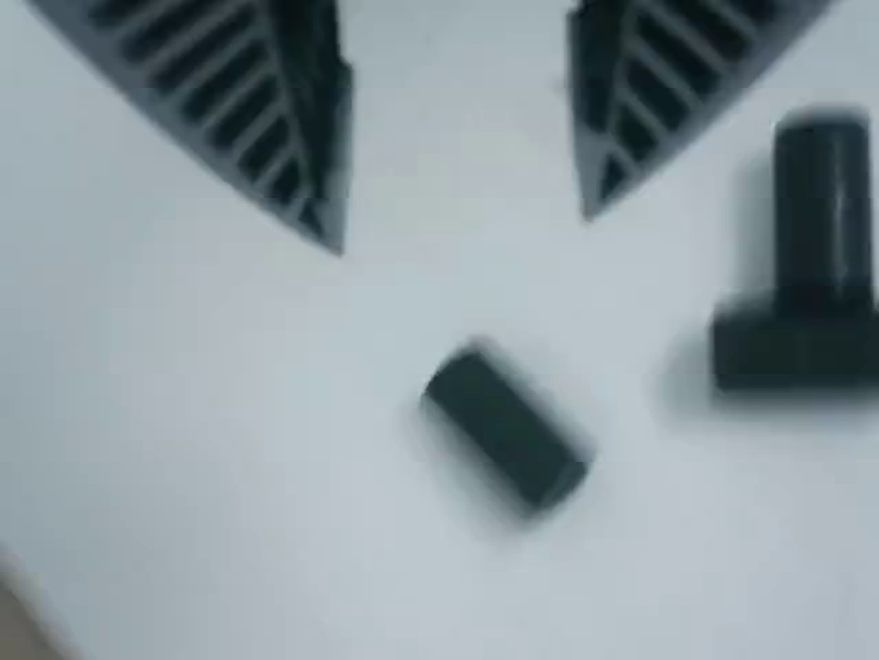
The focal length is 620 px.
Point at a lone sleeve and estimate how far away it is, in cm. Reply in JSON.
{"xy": [507, 431], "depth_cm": 25.1}
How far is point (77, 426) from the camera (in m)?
0.258
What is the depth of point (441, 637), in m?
0.289
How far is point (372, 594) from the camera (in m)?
0.283
